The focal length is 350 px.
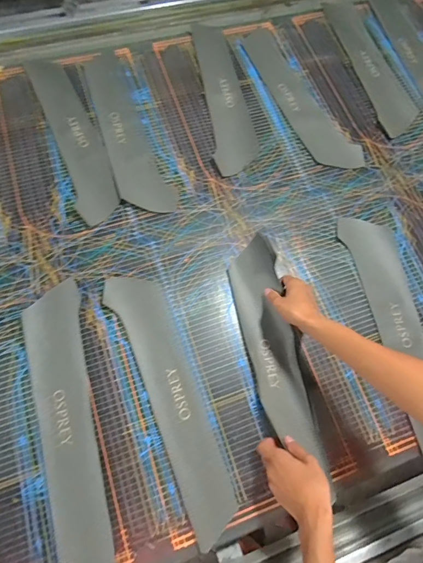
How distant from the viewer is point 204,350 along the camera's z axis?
2.091 ft

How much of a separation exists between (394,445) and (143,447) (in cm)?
43.5

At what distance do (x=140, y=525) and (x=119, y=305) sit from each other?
0.354 metres

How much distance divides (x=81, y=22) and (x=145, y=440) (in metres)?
0.989

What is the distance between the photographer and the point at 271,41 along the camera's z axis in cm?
90.0

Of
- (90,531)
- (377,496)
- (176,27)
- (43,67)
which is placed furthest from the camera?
(176,27)

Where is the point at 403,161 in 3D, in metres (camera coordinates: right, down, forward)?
(0.449, -0.281, 0.814)

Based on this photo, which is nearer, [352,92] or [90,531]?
[90,531]

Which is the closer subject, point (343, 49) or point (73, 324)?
point (73, 324)

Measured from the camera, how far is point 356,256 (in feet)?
2.361

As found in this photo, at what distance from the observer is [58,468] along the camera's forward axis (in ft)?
1.836

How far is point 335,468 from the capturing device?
58.5cm

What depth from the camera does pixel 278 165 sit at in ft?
2.557

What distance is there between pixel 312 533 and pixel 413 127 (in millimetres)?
877

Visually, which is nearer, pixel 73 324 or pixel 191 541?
pixel 191 541

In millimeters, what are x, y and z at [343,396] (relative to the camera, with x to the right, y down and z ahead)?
(239, 208, 629)

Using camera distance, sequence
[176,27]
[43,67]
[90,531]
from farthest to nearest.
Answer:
[176,27] > [43,67] > [90,531]

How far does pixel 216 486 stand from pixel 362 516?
0.246 metres

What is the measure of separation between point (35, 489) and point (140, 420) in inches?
7.42

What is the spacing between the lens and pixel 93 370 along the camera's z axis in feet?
2.018

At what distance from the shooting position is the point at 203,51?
0.867 metres

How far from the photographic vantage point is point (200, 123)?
31.53 inches

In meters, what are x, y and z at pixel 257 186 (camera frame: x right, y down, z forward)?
(0.101, -0.208, 0.758)
